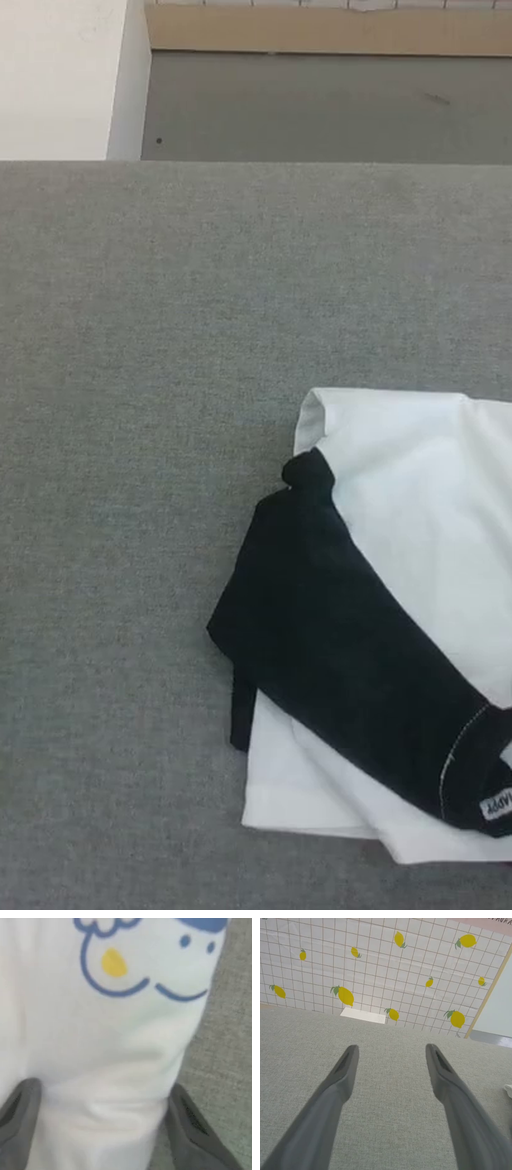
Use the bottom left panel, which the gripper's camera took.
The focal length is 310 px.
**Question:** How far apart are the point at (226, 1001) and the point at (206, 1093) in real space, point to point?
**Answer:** 28 mm

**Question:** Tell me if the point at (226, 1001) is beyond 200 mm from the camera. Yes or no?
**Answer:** no

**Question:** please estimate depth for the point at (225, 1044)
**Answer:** 94 mm

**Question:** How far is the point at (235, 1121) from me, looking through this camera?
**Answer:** 90 mm

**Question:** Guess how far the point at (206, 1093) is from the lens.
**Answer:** 93 mm

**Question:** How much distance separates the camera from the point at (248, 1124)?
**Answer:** 90 mm

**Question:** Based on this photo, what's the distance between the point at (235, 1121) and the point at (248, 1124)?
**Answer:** 3 mm

